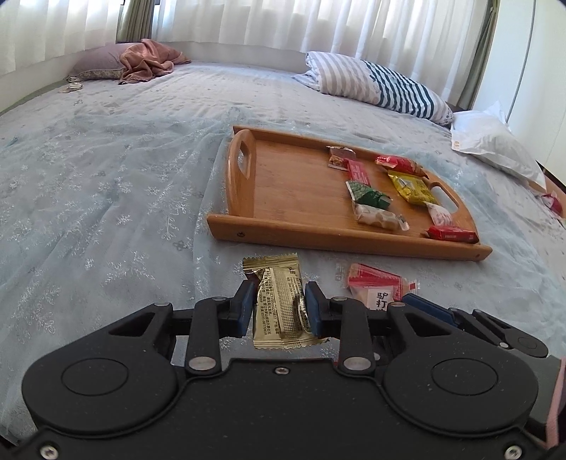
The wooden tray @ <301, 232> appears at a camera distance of 24.3 centimetres.
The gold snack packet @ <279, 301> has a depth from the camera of 14.6 centimetres.
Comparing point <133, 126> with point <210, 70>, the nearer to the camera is point <133, 126>.
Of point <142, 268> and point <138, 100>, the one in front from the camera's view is point <142, 268>.
